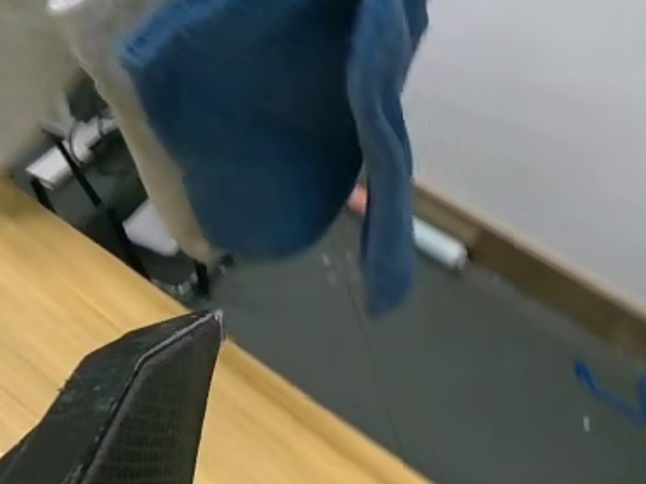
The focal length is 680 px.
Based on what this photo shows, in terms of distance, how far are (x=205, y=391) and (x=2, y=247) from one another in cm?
29.1

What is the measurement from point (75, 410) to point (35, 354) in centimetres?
26.1

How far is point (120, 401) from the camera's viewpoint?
7.3cm

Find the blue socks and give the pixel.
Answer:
(266, 84)

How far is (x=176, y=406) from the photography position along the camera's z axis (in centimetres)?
8.6

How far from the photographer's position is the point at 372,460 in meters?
0.29

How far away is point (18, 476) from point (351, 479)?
24.1 centimetres

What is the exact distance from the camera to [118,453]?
0.07 metres

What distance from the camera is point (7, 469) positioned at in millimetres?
67

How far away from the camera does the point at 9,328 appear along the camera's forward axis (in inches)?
12.63

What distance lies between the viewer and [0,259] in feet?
1.15

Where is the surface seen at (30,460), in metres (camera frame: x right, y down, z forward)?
(-0.027, 0.021, 0.067)

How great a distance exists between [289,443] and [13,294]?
0.489ft

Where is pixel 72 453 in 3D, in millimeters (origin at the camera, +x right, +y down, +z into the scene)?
(-23, 20, 67)

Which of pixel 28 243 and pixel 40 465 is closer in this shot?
pixel 40 465

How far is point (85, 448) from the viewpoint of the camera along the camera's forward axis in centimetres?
6.7

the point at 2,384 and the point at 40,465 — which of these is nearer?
the point at 40,465
